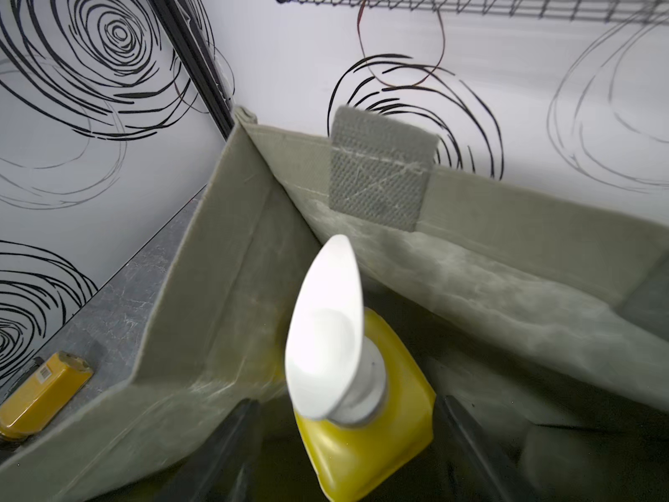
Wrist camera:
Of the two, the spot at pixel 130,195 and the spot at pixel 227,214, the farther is the spot at pixel 130,195.
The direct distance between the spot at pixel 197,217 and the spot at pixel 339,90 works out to 16.8 in.
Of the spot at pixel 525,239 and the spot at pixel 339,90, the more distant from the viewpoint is the spot at pixel 339,90.
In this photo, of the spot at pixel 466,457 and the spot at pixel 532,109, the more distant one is the spot at pixel 532,109.
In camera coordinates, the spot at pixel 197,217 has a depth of 4.5 in.
